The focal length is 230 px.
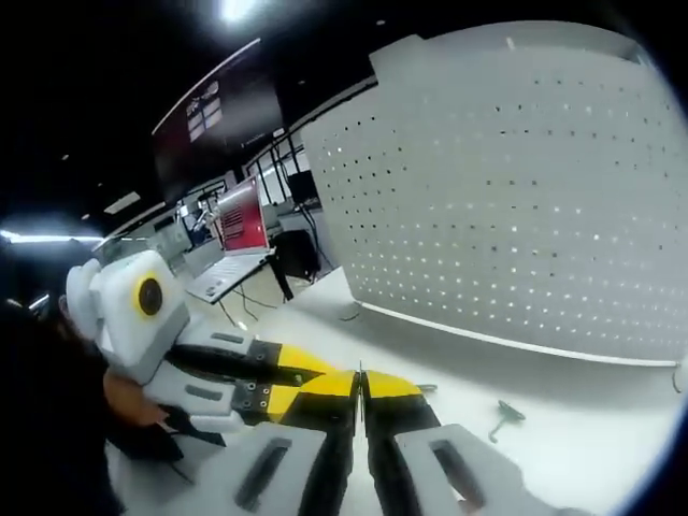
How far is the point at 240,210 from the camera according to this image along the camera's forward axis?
27.32 inches

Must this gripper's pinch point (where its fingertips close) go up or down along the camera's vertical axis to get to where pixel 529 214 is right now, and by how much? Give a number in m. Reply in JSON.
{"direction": "up", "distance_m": 0.106}

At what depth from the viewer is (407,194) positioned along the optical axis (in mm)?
281

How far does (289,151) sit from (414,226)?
5296 mm

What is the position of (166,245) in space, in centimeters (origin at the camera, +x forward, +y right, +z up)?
(388.4, -442.2, 40.2)

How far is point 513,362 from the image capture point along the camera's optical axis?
0.237m

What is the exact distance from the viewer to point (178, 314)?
0.391 feet

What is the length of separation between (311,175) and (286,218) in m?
0.708

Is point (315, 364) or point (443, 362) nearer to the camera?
point (315, 364)

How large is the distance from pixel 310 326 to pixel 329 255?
7.157 feet

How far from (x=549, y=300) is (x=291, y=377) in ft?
0.939

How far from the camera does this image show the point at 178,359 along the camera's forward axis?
0.113 metres

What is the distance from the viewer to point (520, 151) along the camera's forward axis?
0.160 metres

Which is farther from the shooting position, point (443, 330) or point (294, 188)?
point (294, 188)

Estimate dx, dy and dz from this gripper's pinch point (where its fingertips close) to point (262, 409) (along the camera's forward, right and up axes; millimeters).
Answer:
(-29, -63, -25)

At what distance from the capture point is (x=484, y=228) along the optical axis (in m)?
0.230

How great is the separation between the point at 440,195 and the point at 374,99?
5.93 inches

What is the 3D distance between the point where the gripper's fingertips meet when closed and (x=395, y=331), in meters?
0.270

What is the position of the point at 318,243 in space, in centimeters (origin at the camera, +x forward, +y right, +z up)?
(262.2, -44.4, 22.7)

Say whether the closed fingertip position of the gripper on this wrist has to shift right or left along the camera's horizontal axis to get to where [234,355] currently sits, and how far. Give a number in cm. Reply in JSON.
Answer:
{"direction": "left", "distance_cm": 9.3}

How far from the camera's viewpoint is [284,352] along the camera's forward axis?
5.59 inches

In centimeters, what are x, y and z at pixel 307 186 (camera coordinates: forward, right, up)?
(265.1, -60.2, 94.3)

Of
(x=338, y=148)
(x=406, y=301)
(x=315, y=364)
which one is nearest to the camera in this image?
(x=315, y=364)

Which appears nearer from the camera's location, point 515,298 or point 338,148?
point 515,298

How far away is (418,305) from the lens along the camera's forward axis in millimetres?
364

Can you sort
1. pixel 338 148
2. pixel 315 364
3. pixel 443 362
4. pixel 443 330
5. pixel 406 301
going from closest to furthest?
pixel 315 364, pixel 443 362, pixel 338 148, pixel 443 330, pixel 406 301

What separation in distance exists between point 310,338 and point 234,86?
0.702 m
